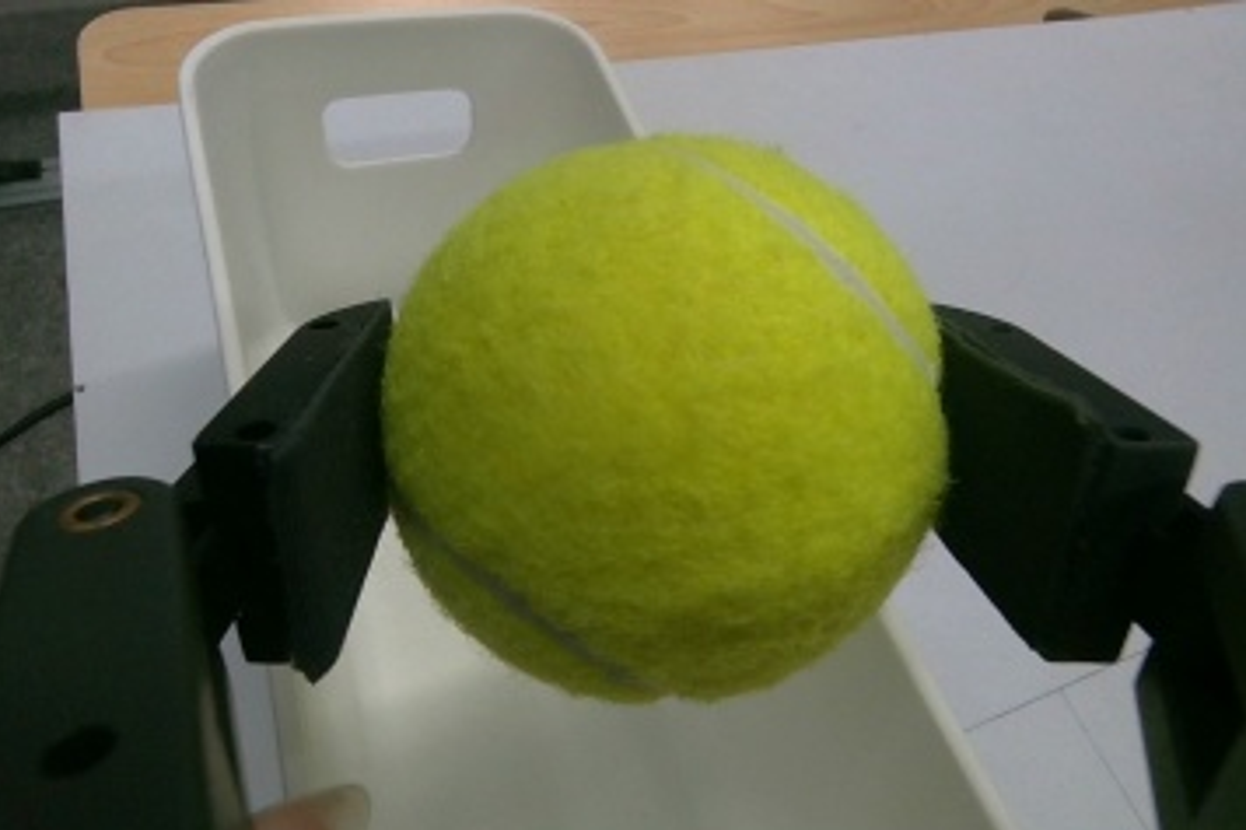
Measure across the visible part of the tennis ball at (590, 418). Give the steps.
Real span ≈ 6.7 cm
Edges: (383, 418), (939, 418)
Apparent span = 939 - 383 = 556 px
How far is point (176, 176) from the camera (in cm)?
28.1
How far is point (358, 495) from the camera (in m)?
0.092
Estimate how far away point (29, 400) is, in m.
0.934
